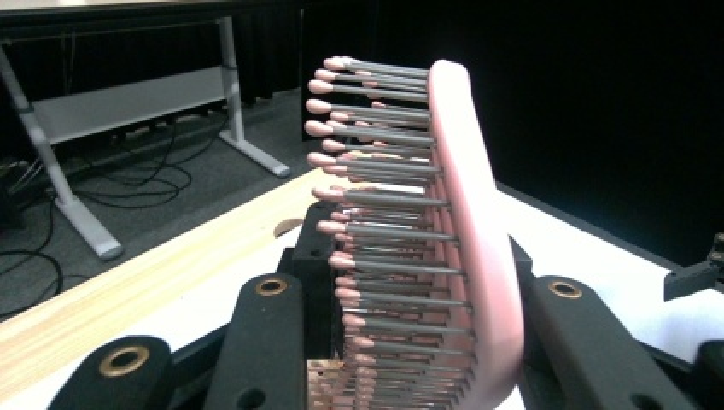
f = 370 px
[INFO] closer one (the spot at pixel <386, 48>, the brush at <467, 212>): The brush at <467, 212>.
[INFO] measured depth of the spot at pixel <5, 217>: 1.3 m.
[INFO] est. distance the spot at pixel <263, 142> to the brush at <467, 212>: 1.9 m.
